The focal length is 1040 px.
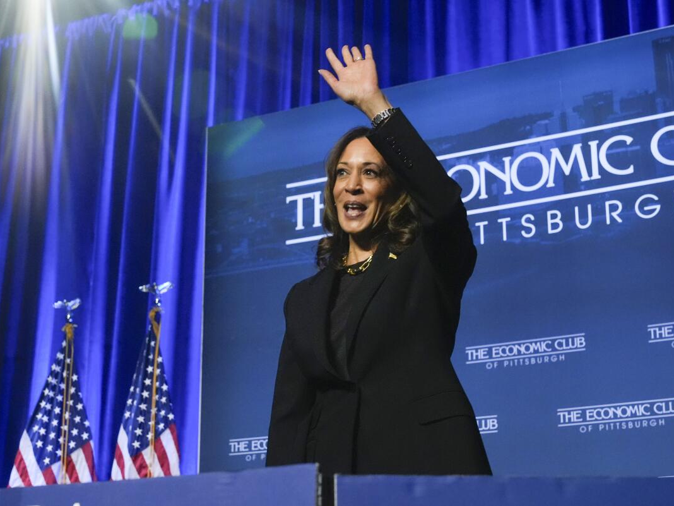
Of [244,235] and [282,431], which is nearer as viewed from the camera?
[282,431]

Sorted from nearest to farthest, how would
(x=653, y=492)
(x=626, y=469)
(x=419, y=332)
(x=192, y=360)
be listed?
(x=653, y=492)
(x=419, y=332)
(x=626, y=469)
(x=192, y=360)

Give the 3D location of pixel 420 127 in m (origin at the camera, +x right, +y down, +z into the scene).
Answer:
(0.33, -0.49, 4.04)

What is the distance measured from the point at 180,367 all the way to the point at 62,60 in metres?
2.07

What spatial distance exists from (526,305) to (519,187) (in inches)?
17.0

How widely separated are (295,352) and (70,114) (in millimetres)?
4526

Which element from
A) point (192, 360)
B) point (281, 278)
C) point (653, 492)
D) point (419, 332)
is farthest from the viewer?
point (192, 360)

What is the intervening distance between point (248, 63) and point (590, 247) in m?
2.33

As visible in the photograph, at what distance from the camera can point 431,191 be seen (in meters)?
1.49

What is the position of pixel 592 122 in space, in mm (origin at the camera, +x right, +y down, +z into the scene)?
(902, -461, 3651)

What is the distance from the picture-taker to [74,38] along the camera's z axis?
19.7 ft

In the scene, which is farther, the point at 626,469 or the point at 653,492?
the point at 626,469

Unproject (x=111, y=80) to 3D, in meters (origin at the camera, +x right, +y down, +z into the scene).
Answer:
(-1.26, -0.96, 5.78)

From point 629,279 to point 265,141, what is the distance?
1707 mm

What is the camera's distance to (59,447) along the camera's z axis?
16.5 feet

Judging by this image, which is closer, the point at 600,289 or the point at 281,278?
the point at 600,289

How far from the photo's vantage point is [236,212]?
14.5ft

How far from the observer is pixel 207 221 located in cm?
446

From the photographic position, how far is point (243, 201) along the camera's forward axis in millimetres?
4408

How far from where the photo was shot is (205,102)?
17.5ft

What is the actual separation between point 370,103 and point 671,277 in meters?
2.11

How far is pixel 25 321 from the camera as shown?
224 inches

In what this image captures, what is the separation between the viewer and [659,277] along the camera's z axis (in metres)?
3.41
